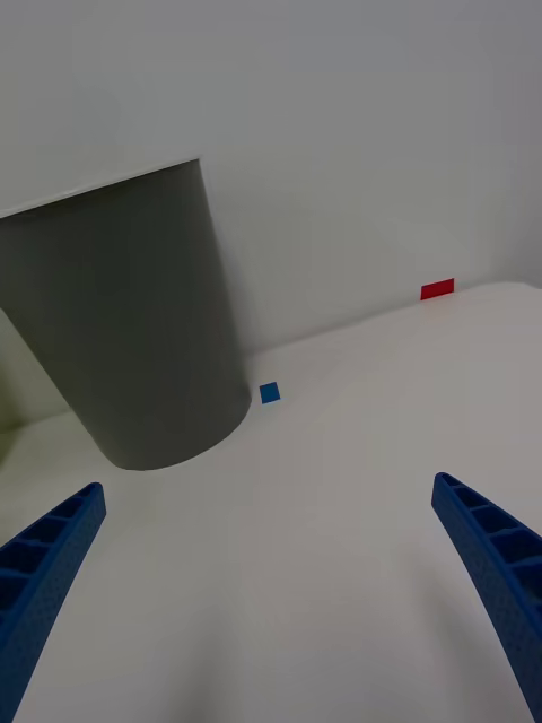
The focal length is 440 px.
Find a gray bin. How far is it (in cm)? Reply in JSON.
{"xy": [129, 327], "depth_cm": 32.2}
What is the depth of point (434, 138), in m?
0.474
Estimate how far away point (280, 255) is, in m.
0.505
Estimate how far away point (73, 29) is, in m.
0.383
